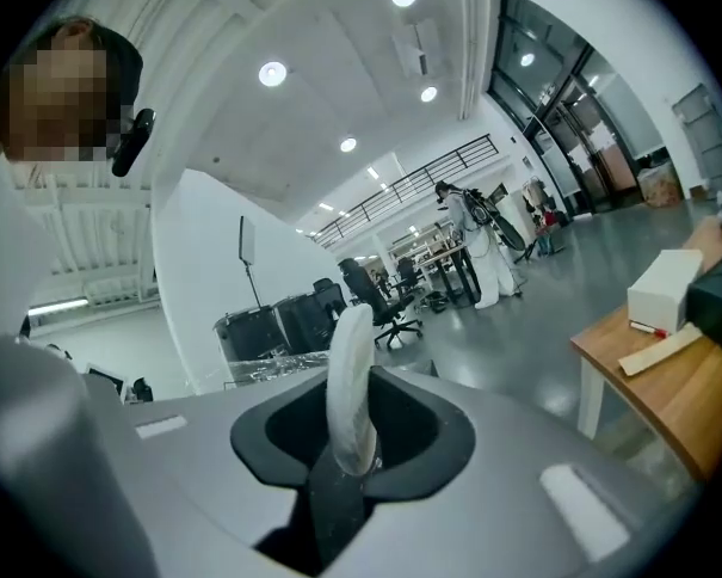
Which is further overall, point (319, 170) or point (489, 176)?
point (319, 170)

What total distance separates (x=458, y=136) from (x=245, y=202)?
21.769ft

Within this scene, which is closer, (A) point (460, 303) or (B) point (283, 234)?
(A) point (460, 303)

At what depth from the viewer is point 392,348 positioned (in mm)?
2002

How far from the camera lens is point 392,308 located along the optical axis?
6.337 ft

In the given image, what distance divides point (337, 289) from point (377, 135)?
586.2cm

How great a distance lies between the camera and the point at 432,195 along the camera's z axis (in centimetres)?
507.6

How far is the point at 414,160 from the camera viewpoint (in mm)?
5280

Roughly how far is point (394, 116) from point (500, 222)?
5.641m

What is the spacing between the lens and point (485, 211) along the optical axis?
1.489 m

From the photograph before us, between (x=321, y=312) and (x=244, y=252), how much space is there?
137.8 centimetres

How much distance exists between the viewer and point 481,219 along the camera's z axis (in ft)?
5.049

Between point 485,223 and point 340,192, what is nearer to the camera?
point 485,223

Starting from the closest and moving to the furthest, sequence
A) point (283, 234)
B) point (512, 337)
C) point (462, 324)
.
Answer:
1. point (512, 337)
2. point (462, 324)
3. point (283, 234)

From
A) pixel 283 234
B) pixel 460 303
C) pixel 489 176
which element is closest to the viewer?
pixel 460 303

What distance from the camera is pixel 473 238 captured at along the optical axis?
1.683 m

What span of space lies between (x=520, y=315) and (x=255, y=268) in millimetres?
3178

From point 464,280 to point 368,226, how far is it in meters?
4.588

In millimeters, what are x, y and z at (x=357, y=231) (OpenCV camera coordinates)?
(-124, -2068, 6200)

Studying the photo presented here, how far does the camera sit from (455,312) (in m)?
2.125

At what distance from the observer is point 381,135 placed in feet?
16.421

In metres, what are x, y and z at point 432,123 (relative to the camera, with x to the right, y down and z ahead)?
(2.541, -5.710, 4.590)

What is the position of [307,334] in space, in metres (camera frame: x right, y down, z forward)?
(-0.643, 0.558, 2.086)
